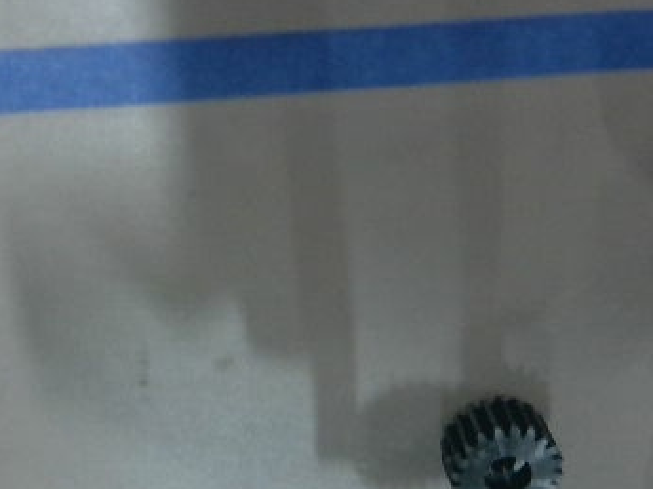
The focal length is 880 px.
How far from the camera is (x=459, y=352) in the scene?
162mm

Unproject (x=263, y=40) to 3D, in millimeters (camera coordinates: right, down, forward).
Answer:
(-10, -31, 137)

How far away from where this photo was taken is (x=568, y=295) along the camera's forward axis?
15.9 centimetres

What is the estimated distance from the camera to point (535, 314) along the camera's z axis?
0.16 m

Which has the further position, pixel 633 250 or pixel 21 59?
pixel 633 250

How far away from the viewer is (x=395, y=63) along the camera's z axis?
0.14 metres

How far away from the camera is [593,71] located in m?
0.14

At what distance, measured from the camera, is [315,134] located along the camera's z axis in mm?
143

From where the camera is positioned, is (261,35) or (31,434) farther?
(31,434)

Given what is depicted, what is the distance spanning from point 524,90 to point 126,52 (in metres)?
0.06

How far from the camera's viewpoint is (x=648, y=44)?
0.466 ft

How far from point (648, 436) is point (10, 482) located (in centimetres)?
12.3

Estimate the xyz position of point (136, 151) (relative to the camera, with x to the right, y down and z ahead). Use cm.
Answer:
(-3.0, -1.5, 14.2)

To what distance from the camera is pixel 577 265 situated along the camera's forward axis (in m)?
0.16

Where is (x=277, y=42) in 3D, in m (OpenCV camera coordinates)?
(-0.008, -0.031, 0.137)

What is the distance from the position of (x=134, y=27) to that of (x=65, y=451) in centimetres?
7.8

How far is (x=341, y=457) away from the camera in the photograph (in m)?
0.17

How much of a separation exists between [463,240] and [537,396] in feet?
0.12

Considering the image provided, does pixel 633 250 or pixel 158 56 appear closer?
pixel 158 56

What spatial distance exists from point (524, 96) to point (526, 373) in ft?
0.17
